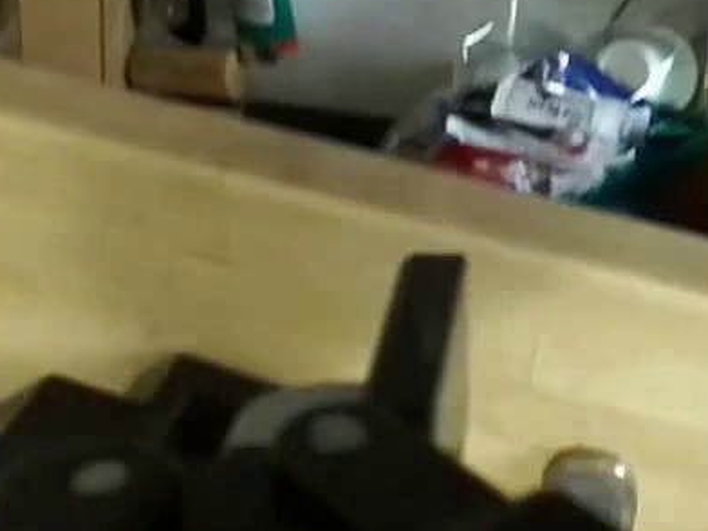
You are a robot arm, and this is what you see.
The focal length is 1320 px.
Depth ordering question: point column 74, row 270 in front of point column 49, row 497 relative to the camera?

No

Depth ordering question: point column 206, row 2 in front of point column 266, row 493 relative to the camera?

No

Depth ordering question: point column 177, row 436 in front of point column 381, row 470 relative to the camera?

No

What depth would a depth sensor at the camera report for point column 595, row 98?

I'd estimate 46.7 centimetres.

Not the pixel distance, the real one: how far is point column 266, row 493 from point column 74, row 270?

The distance is about 27.0 centimetres.

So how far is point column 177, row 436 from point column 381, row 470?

About 26.2 centimetres apart.

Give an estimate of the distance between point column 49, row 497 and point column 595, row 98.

Just about 38.2 centimetres.

